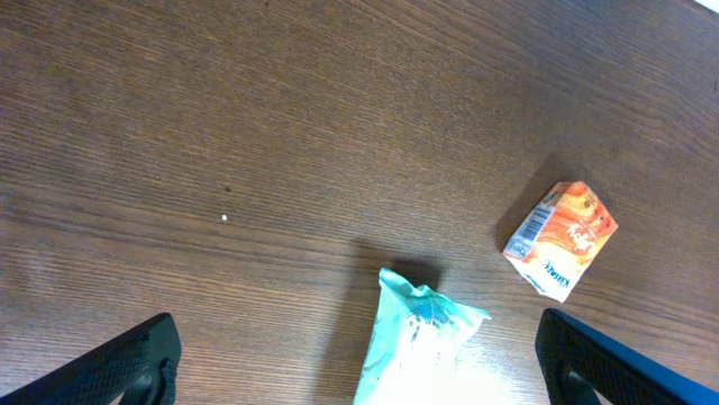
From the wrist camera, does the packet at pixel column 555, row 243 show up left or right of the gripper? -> Should be right.
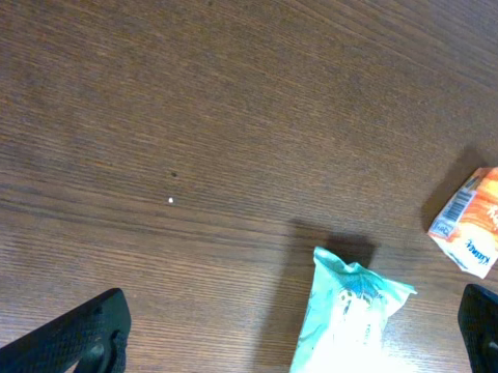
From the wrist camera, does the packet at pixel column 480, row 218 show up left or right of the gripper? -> Should be right.
